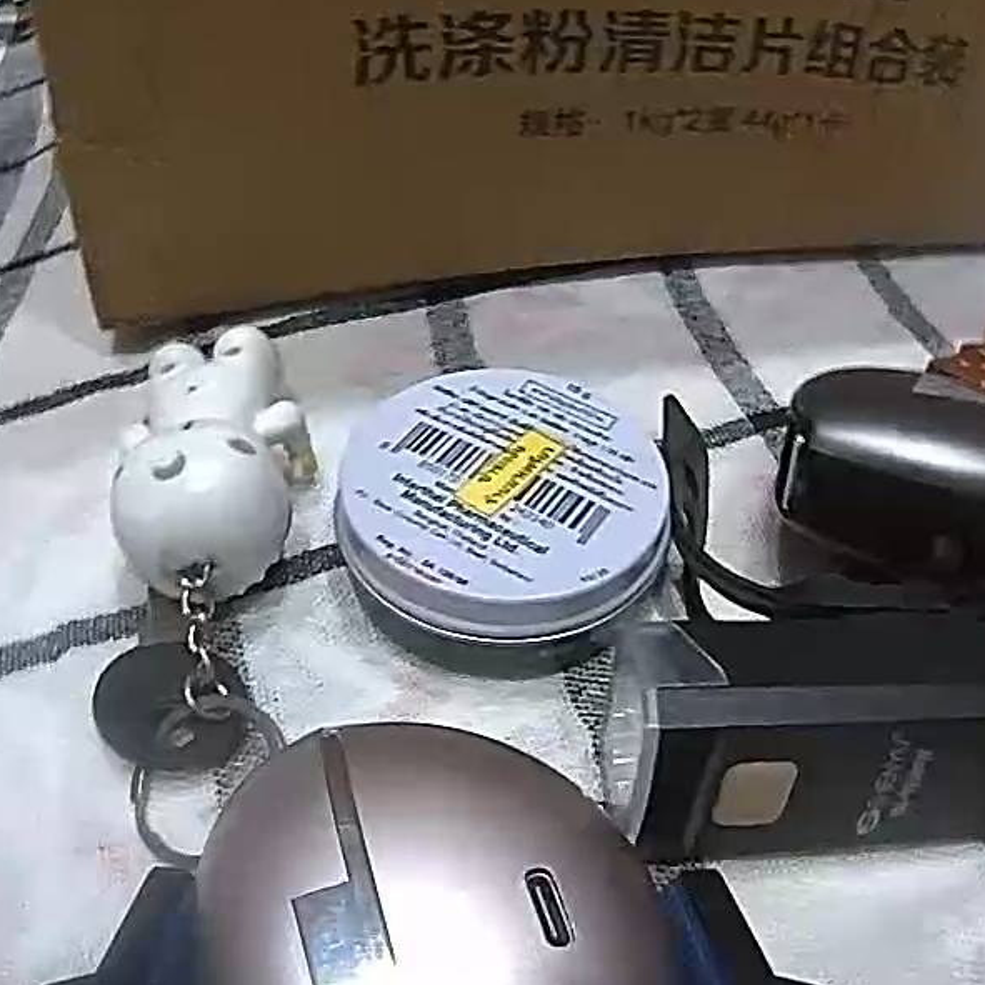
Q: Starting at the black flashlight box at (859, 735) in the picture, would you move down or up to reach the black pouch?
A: up
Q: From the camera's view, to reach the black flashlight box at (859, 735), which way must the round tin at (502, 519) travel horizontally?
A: right
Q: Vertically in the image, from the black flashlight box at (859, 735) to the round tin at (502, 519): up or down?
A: up
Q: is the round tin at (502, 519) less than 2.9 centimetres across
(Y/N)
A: N
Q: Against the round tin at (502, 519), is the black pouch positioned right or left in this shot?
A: right
